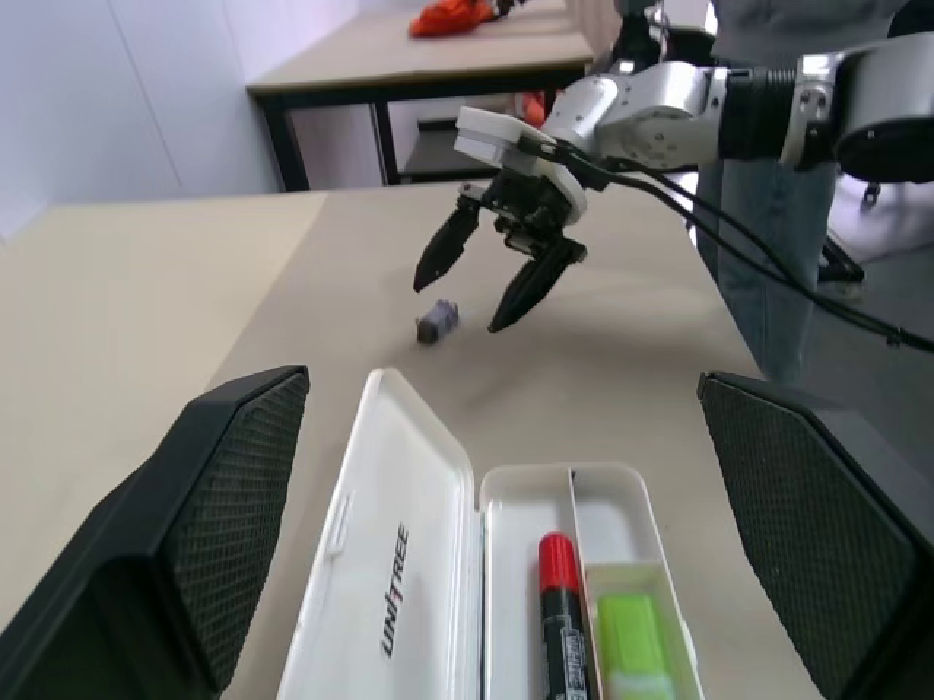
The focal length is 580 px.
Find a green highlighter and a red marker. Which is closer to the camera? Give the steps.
Green highlighter: at (634, 659), depth ≈ 22.5 cm
Red marker: at (559, 586), depth ≈ 25.3 cm
Compare the depths: 22.5 < 25.3
Answer: green highlighter
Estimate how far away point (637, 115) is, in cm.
35.6
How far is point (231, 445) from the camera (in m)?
0.071
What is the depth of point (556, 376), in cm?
39.3
